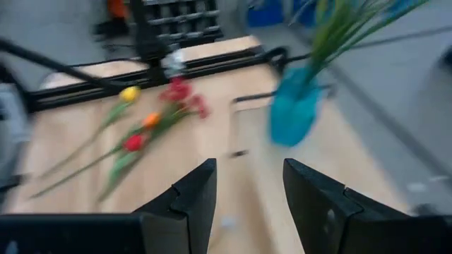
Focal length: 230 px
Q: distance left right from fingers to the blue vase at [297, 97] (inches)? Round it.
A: Right: 3in.
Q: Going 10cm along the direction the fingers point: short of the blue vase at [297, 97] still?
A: Yes.
